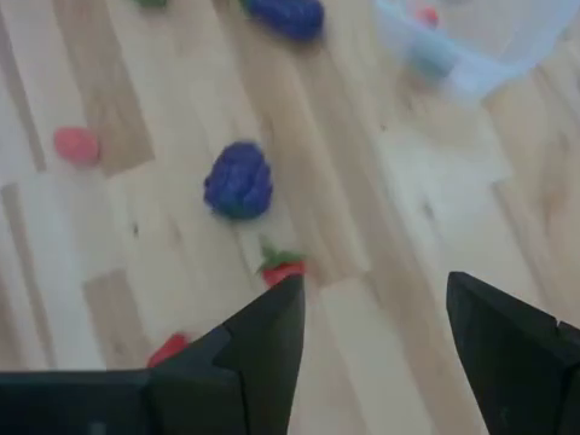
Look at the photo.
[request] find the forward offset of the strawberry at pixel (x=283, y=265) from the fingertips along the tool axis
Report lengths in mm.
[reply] 157
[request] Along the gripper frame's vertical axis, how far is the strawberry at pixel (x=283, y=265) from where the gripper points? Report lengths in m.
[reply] down 0.074
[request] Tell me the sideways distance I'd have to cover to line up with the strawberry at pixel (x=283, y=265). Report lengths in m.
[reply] left 0.052
